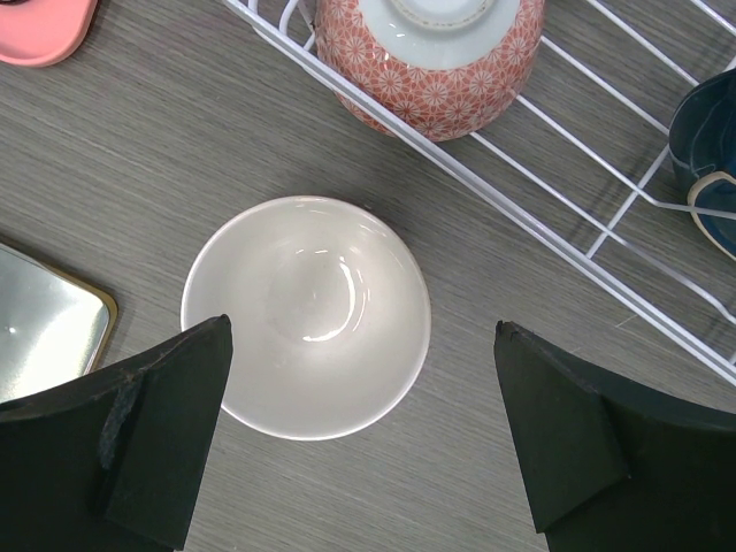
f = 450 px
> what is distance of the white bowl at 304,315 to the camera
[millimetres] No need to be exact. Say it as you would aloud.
two hundred sixty-five millimetres
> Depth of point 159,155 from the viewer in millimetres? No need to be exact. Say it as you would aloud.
two hundred fifty-eight millimetres
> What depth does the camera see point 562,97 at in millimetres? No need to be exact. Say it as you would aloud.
two hundred fifty-six millimetres
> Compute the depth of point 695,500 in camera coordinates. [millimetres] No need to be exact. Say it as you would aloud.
sixty millimetres
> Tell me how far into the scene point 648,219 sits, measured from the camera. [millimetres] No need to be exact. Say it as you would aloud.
two hundred sixty-six millimetres
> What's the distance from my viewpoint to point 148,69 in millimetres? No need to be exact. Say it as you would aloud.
two hundred fifty-one millimetres
